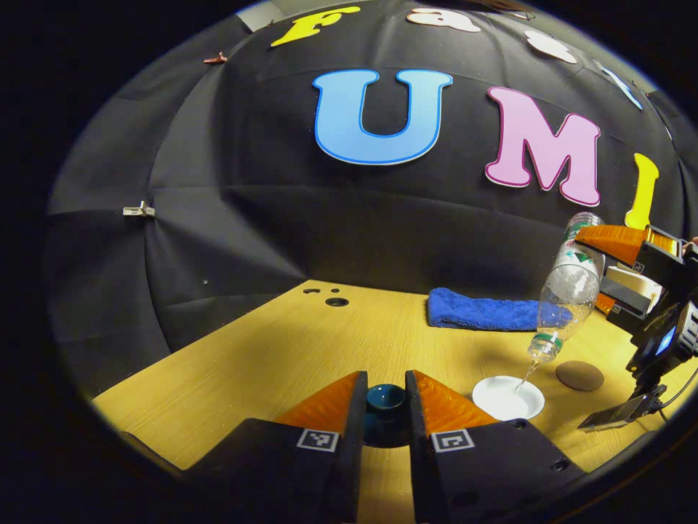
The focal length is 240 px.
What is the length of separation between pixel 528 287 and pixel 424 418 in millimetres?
596

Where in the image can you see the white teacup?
[509, 397]

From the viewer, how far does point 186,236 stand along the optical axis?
551 millimetres

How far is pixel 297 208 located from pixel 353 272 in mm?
251

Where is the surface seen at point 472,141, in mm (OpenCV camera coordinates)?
(268, -316, 401)

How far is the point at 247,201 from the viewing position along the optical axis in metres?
0.583

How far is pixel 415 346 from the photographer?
360 mm

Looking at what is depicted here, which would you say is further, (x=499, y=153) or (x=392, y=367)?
(x=499, y=153)

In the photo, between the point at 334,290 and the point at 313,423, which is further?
the point at 334,290

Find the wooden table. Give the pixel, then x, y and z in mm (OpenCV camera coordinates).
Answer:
(265, 356), at (-132, 161, 307)

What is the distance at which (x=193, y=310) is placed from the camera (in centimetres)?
59.9

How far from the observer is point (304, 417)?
0.082m

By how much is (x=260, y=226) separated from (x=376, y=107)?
0.467 m

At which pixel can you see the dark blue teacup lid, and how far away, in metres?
[384, 399], 0.109 metres

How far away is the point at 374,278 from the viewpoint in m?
0.629

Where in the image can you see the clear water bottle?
(566,292)

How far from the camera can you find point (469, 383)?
0.788 ft

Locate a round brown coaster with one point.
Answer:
(579, 375)

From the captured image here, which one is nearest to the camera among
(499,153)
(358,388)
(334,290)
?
(358,388)

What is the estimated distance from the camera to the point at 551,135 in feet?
0.996

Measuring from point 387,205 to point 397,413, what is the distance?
493 millimetres

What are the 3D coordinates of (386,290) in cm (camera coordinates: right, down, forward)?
(10.5, 9.3, 64.1)

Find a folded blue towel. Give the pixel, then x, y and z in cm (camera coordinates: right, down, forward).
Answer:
[486,311], at (31.7, 13.4, 45.8)
